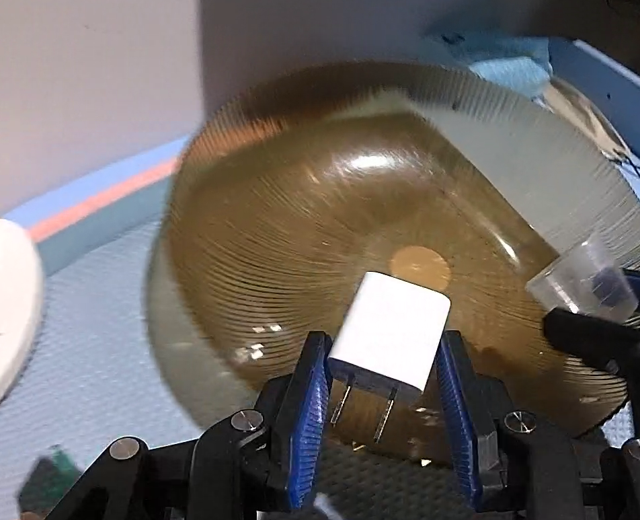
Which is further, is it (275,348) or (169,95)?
(169,95)

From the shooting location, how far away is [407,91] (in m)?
0.276

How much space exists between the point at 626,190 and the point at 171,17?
34.0 cm

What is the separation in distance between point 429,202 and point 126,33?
250 mm

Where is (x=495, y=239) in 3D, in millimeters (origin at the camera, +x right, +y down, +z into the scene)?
(121, -14, 267)

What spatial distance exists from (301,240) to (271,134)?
69mm

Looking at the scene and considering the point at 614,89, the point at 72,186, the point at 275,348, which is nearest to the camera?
the point at 275,348

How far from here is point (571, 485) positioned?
0.053 m

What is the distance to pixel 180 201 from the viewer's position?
187mm

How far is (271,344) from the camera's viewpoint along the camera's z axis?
0.200 metres

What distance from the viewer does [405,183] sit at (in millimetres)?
280

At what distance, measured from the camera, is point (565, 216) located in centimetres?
25.2

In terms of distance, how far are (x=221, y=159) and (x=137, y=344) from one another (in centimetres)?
11.3

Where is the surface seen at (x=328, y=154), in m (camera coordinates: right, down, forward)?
(0.005, -0.071, 0.274)

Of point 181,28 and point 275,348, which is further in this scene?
point 181,28

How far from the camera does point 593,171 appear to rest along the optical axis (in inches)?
9.22

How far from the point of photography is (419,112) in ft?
0.939

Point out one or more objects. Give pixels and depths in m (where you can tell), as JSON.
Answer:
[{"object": "white USB wall charger", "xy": [393, 329], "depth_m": 0.113}, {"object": "wide amber ribbed glass plate", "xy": [333, 218]}]
